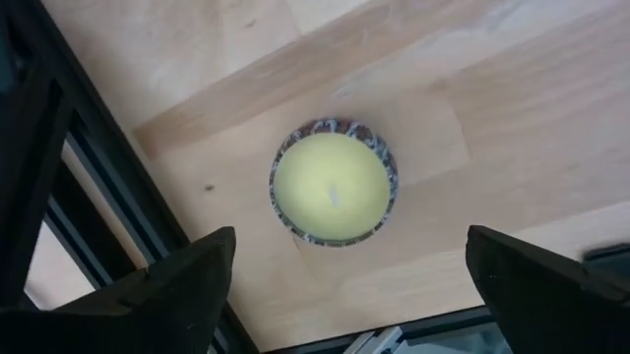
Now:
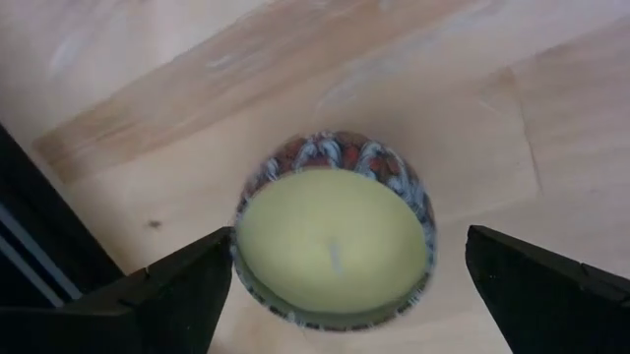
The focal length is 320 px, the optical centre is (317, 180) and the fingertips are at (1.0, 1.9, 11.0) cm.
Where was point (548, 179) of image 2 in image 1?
[476, 150]
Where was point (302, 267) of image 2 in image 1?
[313, 203]
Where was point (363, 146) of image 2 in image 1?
[352, 123]
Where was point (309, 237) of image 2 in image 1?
[320, 178]
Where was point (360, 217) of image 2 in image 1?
[350, 163]
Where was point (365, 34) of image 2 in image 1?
[355, 58]
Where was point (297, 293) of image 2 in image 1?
[310, 222]
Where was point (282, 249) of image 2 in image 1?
[301, 189]
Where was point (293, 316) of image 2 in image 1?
[307, 236]
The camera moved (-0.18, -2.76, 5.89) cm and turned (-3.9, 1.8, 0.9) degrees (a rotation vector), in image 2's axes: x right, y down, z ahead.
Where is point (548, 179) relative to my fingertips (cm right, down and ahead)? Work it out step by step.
In image 1: (476, 150)
Lens distortion: small
Corrected for the turn = (476, 150) rotated by (3.9, -1.8, -0.9) degrees = (464, 126)
Disparity in x = 464 - 548 = -84 px
Pixels from centre = 464 - 317 = 147 px
Depth = (focal length · move right - pixels from centre · move ahead) / disparity = (320 · (-0.18) - 147 · 5.89) / (-84) = (-57.6 - 865.83) / (-84) = -923.43 / (-84) = 11.0 cm
Right of the camera ≈ 8.1 cm
Down from the camera ≈ 0.0 cm
Offset = (right, down, depth) - fingertips = (8.1, 0.0, 11.0) - (1.0, 1.9, 11.0) = (7.1, -1.9, 0.0) cm
Would the fingertips close on that exact spot? no
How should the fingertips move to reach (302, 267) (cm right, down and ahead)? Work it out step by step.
In image 1: (313, 203)
Lens distortion: small
Corrected for the turn = (313, 203) rotated by (3.9, -1.8, -0.9) degrees = (303, 181)
Disparity in y = 181 - 267 = -86 px
Pixels from centre = 181 - 180 = 1 px
Depth = (focal length · move down - pixels from centre · move ahead) / disparity = (320 · (-2.76) - 1 · 5.89) / (-86) = (-883.2 - 5.89) / (-86) = -889.09 / (-86) = 10.3 cm
Right of the camera = (x - centre x) · depth / focal length = (302 - 317) · 10.3 / 320 = -0.5 cm
Down from the camera = (y - centre y) · depth / focal length = (267 - 180) · 10.3 / 320 = 2.8 cm
Offset = (right, down, depth) - fingertips = (-0.5, 2.8, 10.3) - (1.0, 1.9, 11.0) = (-1.5, 0.9, -0.7) cm
Would the fingertips close on that exact spot? yes
